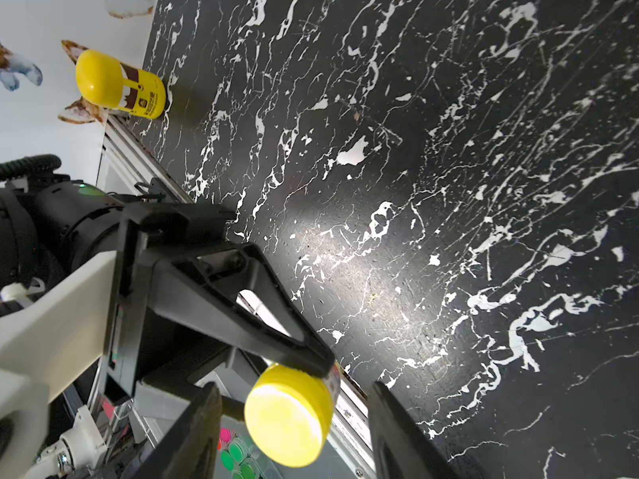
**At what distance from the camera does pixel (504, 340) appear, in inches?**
11.2 in

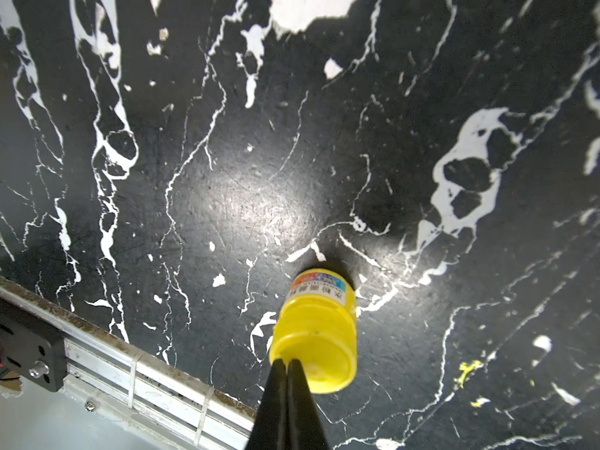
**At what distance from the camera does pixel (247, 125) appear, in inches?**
4.2 in

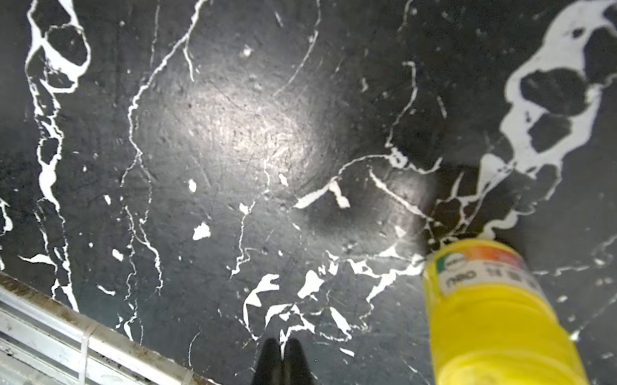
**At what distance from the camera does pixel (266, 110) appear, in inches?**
4.2 in

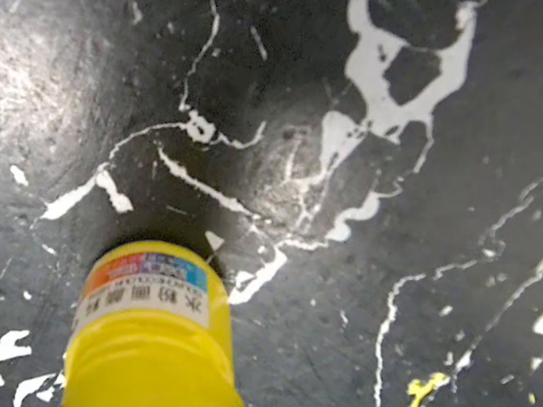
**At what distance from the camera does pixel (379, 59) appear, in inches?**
4.1 in

